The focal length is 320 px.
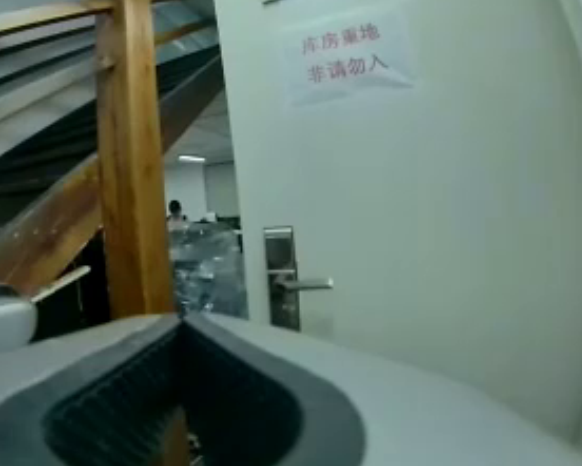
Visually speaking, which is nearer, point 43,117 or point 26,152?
point 26,152

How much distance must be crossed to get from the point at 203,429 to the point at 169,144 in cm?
129.5

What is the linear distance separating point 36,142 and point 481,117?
2.022 m

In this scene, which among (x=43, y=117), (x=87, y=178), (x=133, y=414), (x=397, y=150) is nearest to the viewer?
(x=133, y=414)

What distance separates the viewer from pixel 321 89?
2.333 feet

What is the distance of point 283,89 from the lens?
72.4 centimetres

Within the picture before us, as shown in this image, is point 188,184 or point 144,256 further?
point 188,184

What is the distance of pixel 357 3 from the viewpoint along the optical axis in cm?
66.2

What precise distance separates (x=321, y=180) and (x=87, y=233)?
65.6cm

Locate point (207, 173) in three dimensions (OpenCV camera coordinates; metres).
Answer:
(-1.101, -0.778, 4.164)

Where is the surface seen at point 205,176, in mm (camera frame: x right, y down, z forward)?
(-1132, -751, 4171)

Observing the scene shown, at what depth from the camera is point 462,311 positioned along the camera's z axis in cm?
73.4

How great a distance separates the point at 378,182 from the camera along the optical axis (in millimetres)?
726

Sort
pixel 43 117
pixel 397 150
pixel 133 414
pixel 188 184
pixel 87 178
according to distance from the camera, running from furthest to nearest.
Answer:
1. pixel 188 184
2. pixel 43 117
3. pixel 87 178
4. pixel 397 150
5. pixel 133 414

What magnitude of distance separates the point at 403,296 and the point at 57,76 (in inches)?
38.05

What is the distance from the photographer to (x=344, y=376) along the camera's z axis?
0.084 metres

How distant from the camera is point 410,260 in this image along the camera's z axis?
29.08 inches

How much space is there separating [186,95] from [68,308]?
1.121 m

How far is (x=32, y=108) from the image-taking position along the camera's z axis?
1588 millimetres

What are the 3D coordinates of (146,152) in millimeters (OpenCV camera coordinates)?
(-421, -229, 854)

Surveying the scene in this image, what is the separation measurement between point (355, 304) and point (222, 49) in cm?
71.0

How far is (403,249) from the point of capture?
73.8cm

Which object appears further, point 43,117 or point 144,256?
point 43,117
